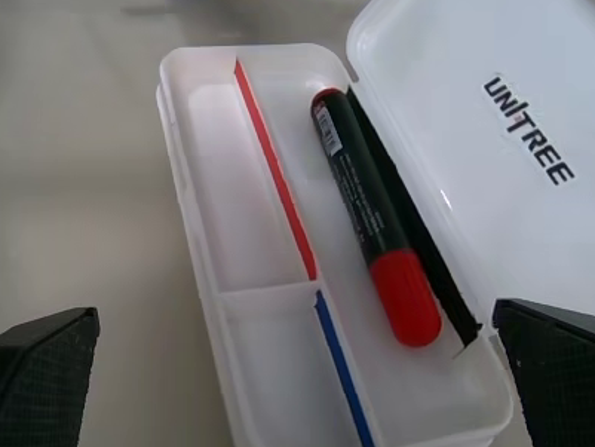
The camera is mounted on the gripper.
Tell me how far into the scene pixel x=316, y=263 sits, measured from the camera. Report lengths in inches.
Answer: 8.6
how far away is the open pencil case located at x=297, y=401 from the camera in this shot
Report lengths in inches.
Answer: 7.3
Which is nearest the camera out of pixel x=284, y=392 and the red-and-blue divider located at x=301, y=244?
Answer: pixel x=284, y=392
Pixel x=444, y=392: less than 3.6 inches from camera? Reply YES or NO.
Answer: NO.
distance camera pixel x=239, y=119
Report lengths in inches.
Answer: 10.9
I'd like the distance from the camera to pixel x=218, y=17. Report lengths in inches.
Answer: 12.9
